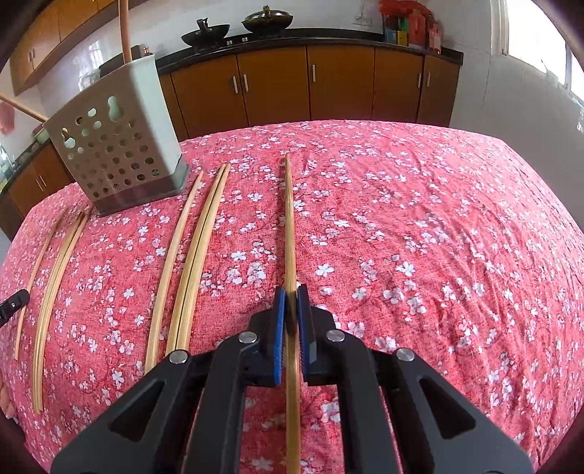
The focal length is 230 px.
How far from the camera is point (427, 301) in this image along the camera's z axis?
123 mm

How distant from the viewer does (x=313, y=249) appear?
0.518 ft

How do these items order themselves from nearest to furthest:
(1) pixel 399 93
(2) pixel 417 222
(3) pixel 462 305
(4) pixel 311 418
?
1. (4) pixel 311 418
2. (3) pixel 462 305
3. (2) pixel 417 222
4. (1) pixel 399 93

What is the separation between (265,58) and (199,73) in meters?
0.38

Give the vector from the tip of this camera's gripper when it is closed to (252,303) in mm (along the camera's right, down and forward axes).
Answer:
(-25, 5, 5)

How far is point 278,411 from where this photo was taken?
3.58 inches

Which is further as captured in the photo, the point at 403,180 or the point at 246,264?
the point at 403,180

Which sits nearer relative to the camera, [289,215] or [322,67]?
[289,215]

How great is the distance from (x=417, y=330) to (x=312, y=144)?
233mm

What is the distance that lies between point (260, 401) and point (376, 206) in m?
0.17

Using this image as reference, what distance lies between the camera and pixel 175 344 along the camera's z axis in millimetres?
113

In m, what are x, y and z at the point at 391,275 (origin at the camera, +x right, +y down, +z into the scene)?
(0.066, 0.025, 0.138)

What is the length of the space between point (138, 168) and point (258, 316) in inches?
7.65

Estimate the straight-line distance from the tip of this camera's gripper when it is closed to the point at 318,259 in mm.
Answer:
35

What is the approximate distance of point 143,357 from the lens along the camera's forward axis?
108mm

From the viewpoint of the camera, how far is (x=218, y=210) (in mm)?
192

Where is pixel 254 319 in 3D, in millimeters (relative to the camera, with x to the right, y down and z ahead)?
(-17, 37, 95)

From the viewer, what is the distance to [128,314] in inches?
5.04

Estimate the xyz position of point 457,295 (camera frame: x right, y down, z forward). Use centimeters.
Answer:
(11.6, 4.1, 12.2)

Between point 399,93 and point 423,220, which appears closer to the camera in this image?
point 423,220

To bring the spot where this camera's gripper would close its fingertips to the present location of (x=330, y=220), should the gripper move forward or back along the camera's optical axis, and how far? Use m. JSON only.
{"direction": "forward", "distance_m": 0.047}

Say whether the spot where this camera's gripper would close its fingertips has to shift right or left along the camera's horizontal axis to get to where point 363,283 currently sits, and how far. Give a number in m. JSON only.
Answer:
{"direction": "right", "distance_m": 0.045}

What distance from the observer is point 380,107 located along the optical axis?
4.139 ft

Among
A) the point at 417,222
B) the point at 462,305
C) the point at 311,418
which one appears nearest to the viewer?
the point at 311,418

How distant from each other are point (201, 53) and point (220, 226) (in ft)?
4.44

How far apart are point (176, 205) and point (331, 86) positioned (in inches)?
52.29

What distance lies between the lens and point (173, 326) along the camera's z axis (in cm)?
11.9
